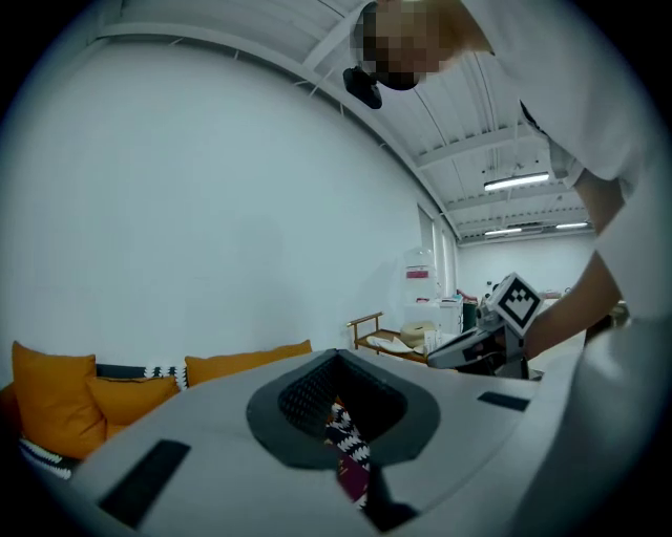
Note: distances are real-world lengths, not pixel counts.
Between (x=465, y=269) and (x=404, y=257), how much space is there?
4.976 meters

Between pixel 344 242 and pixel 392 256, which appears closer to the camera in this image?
pixel 344 242

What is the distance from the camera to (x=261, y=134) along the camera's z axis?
29.05 inches

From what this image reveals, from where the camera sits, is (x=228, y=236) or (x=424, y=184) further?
(x=424, y=184)

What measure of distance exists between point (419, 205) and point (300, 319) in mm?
3261

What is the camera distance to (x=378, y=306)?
53.55 inches

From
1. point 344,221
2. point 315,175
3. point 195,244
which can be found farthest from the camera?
point 344,221

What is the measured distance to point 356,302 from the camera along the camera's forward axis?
116.7 cm

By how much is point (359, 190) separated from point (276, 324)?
49.27 inches

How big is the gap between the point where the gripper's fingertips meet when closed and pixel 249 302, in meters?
0.709

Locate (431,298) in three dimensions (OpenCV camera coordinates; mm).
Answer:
(831, 244, 1241)

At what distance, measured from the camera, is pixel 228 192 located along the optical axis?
24.89 inches

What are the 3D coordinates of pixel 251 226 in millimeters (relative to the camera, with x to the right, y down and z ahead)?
(-413, -220, 709)

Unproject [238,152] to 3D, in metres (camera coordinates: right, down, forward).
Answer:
(-0.522, -0.640, 0.656)

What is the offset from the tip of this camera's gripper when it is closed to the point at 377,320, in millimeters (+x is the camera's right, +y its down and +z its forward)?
(316, 333, 1055)

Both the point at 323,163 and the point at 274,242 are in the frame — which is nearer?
the point at 274,242

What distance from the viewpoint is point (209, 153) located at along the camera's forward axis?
55.4 cm

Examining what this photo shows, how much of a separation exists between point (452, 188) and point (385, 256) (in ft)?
9.544

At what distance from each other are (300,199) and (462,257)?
5.981m

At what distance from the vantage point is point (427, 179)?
2.644m

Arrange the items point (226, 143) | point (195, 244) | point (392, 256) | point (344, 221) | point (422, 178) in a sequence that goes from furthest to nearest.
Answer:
point (422, 178) → point (392, 256) → point (344, 221) → point (226, 143) → point (195, 244)

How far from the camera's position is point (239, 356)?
525 mm

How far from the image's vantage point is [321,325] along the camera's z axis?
0.945 m

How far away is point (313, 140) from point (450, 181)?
3.060m

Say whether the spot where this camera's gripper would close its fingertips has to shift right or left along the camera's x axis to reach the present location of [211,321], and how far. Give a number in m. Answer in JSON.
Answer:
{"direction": "left", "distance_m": 0.539}

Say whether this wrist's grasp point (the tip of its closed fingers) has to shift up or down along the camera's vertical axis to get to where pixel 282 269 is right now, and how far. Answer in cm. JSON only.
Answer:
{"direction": "up", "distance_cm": 6.1}

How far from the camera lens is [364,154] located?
4.760 feet
